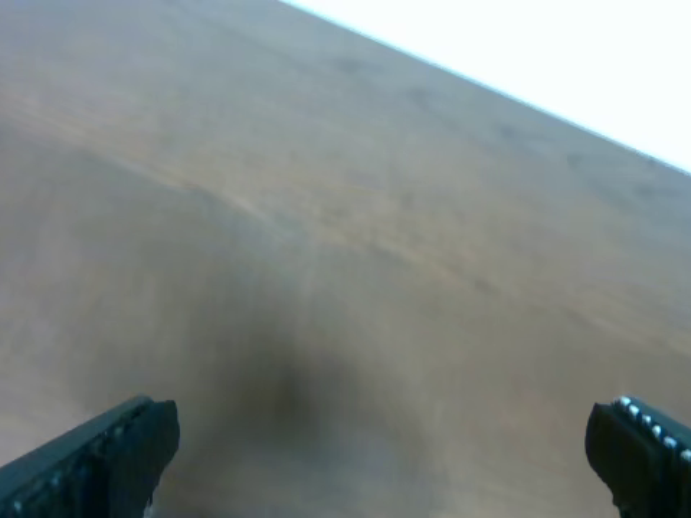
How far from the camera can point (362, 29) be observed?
567 mm

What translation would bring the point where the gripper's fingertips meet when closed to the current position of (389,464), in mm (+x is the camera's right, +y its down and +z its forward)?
(17, 80, 163)

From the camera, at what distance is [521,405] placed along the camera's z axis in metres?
0.305

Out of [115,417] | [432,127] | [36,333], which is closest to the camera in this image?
[115,417]

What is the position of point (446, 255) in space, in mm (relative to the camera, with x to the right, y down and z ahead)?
(82, -3, 372)

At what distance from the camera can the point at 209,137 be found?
1.226 feet

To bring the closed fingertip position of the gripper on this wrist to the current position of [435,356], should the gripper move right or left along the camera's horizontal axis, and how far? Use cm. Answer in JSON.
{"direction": "right", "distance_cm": 5.3}

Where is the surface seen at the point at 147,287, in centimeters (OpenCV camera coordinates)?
(-11.4, 1.6, 28.2)

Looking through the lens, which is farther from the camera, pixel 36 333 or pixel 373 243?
pixel 373 243

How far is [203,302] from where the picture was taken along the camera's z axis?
11.27 inches

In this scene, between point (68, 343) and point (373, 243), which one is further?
point (373, 243)

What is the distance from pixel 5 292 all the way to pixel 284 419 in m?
0.160

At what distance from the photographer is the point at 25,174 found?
305 millimetres

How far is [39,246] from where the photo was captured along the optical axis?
279 mm

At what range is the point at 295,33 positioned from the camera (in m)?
0.514

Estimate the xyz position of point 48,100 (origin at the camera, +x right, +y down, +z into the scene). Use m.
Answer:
(-0.210, -0.113, 0.349)

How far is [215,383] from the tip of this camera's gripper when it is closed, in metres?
0.184

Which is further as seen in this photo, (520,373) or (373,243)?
(373,243)

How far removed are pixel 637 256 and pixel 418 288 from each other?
0.887ft

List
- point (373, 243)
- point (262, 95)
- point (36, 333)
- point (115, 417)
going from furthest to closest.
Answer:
point (262, 95) > point (373, 243) > point (36, 333) > point (115, 417)

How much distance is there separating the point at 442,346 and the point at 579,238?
0.731ft

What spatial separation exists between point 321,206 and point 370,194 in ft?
0.157

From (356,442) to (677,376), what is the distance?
0.955 ft

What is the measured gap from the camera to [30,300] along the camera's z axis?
0.259 metres

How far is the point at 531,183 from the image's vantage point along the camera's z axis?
475 mm

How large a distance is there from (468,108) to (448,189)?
158 millimetres

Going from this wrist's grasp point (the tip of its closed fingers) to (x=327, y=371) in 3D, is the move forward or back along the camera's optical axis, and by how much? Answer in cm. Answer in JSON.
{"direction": "forward", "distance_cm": 18.6}
